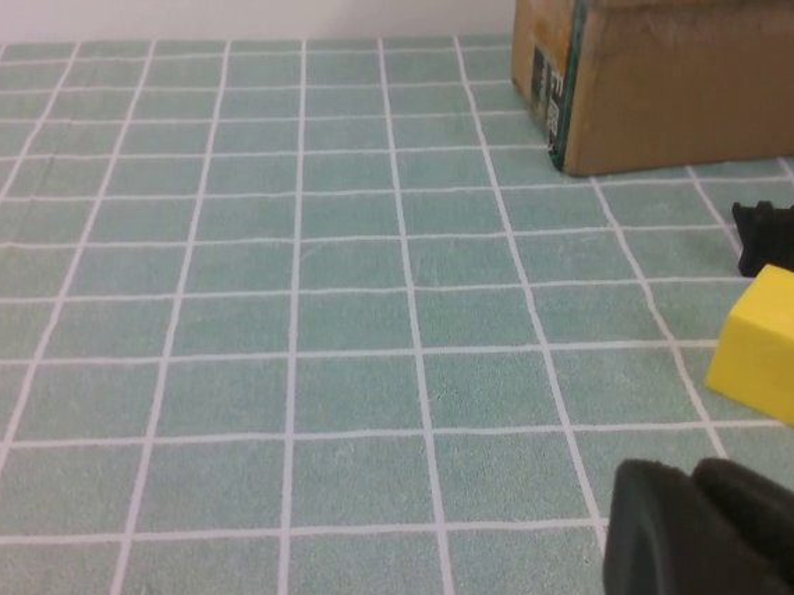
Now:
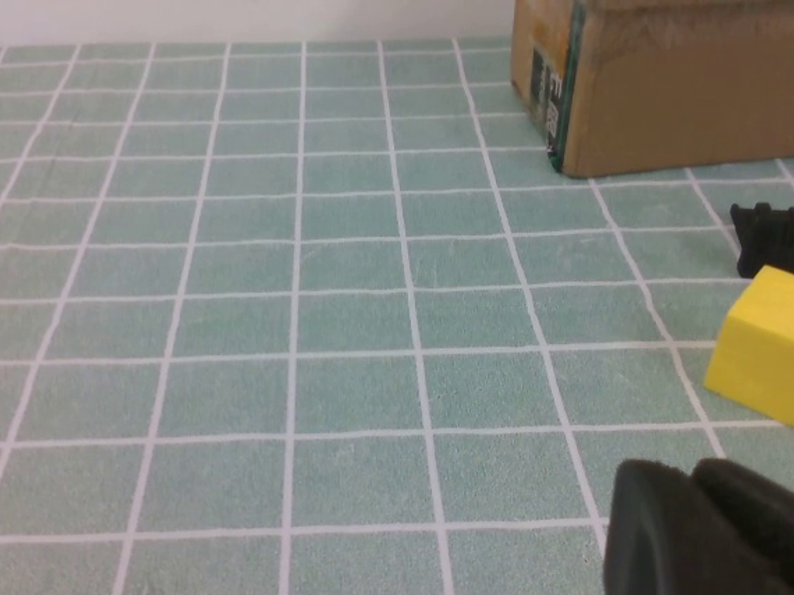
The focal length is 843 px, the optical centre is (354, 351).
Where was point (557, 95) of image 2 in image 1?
[558, 93]
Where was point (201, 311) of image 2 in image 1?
[200, 310]
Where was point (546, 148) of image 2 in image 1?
[547, 146]
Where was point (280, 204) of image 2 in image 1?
[280, 202]
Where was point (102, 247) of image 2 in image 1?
[101, 246]
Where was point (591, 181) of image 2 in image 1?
[592, 180]
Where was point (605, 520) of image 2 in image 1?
[605, 521]
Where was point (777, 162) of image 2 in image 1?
[779, 160]
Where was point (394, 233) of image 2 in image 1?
[394, 231]
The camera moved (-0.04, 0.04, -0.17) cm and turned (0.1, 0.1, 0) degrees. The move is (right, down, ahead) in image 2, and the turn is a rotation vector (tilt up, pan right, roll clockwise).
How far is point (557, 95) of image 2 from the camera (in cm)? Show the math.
In image 1: (558, 93)
Lens distortion: small
With the camera's turn undone = (558, 93) rotated by (-0.1, -0.1, 0) degrees = (556, 95)
Shift in x = 556 - 557 = -1 px, too small to triangulate
Depth ≈ 40.8 cm
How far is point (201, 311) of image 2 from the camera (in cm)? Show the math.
In image 1: (200, 310)
Lens distortion: small
With the camera's turn undone = (200, 310) rotated by (-0.1, -0.1, 0) degrees = (198, 311)
Shift in x = 198 - 201 = -3 px, too small to triangulate
Depth ≈ 34.5 cm
